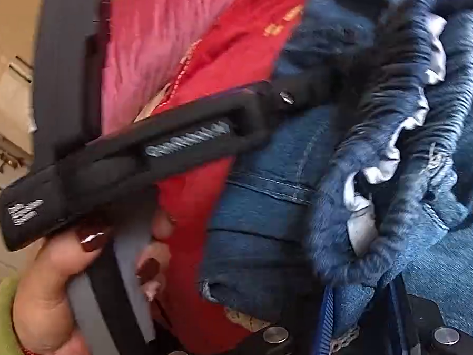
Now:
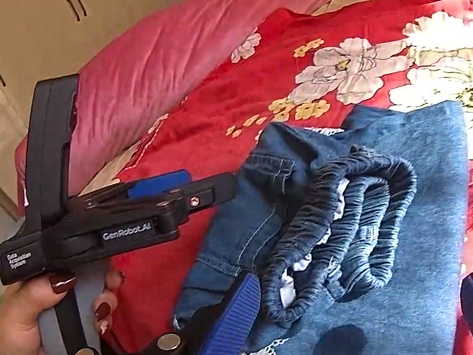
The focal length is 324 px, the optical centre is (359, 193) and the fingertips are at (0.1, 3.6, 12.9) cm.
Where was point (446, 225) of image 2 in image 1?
out of view
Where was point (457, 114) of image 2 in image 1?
out of view
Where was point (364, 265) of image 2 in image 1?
out of view
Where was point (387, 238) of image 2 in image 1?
out of view
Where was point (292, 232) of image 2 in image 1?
[361, 115]
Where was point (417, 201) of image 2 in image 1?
out of view
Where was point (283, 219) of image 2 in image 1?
[348, 104]
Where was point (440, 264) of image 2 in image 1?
out of view
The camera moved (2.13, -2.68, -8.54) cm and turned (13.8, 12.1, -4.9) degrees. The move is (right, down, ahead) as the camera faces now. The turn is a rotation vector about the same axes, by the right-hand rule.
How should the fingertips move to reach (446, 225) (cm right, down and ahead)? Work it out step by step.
In image 1: out of view, so can't triangulate
Depth ≈ 19.4 cm
Right of the camera ≈ 5.4 cm
Down from the camera ≈ 2.0 cm
From the fingertips = (right, down, depth) − fingertips = (5.4, 2.0, 19.4) − (0.1, 3.6, 12.9) = (5.3, -1.6, 6.5) cm
Would the fingertips close on that exact spot? no
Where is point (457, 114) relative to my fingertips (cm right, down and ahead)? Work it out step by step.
In image 1: out of view, so can't triangulate
Depth ≈ 24.1 cm
Right of the camera ≈ 7.7 cm
Down from the camera ≈ -6.2 cm
From the fingertips = (right, down, depth) − fingertips = (7.7, -6.2, 24.1) − (0.1, 3.6, 12.9) = (7.6, -9.8, 11.2) cm
Would the fingertips close on that exact spot? no
